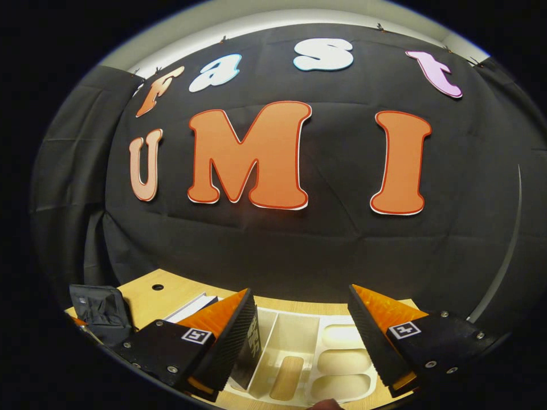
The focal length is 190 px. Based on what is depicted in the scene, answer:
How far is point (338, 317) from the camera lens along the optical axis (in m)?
0.238

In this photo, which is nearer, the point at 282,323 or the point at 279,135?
the point at 282,323

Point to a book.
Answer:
(251,347)

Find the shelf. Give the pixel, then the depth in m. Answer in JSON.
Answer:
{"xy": [299, 347], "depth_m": 0.266}

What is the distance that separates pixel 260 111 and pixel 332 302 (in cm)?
65.9

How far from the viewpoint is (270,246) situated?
0.484 meters

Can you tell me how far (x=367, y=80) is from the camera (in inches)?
12.90

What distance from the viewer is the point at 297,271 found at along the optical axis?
19.14 inches

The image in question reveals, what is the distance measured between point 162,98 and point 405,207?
97.2 centimetres

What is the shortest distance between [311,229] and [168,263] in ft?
1.960

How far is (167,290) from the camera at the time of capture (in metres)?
0.543

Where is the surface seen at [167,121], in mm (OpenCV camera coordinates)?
(-396, -345, 522)

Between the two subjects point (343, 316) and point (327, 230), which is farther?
point (327, 230)

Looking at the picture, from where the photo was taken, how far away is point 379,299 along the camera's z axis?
0.100m

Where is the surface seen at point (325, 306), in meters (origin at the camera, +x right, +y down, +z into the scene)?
(0.155, 0.364, 0.479)

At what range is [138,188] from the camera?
0.590 m

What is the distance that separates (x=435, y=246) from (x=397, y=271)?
0.460 ft

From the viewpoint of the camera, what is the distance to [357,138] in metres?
0.356

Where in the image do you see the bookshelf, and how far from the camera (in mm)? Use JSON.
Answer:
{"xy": [328, 347], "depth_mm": 184}

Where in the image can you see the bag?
[100,310]

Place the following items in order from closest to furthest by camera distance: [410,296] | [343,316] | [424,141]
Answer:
[343,316] < [424,141] < [410,296]
